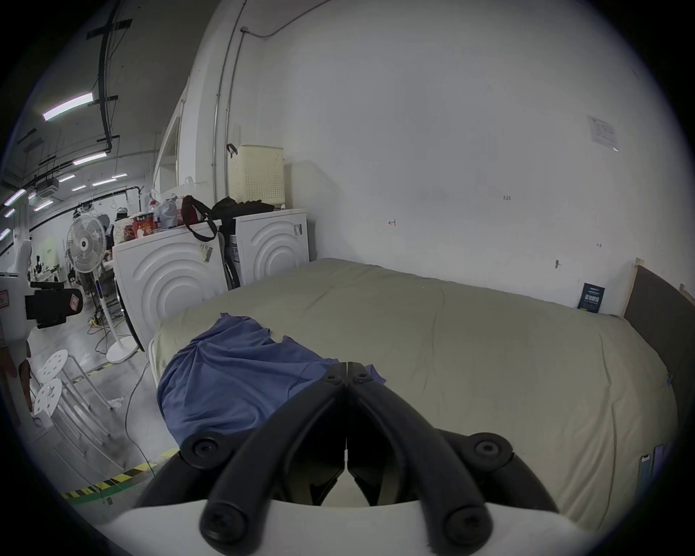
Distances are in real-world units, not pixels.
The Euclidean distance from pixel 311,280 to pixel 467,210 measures 0.901m.
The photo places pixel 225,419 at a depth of 0.297m.
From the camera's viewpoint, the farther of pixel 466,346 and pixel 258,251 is pixel 258,251.
